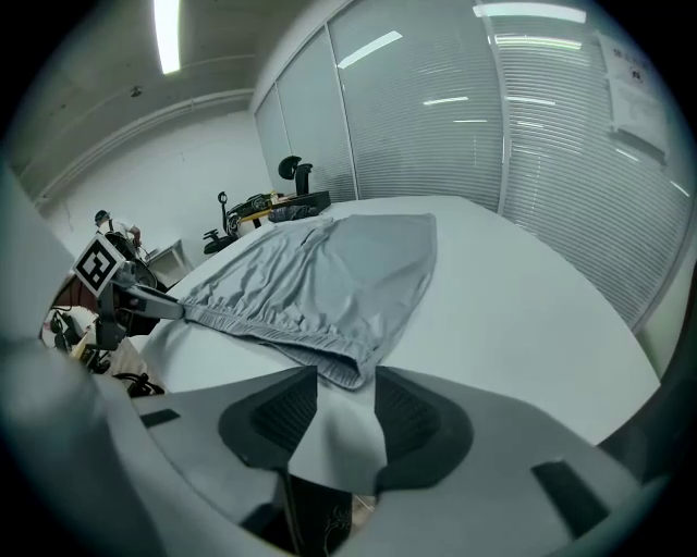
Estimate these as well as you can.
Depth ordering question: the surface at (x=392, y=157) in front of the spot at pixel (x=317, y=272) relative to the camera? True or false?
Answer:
false
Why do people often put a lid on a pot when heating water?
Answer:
A lid keeps heat in, so the water boils faster.
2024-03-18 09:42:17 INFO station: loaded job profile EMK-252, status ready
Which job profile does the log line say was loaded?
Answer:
EMK-252
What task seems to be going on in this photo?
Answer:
Robotic grippers seem to be handling or folding a grey garment on a white table.
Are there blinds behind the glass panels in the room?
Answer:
Yes, there are.
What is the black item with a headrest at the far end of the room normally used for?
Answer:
It is an office chair, normally used for sitting at a desk.
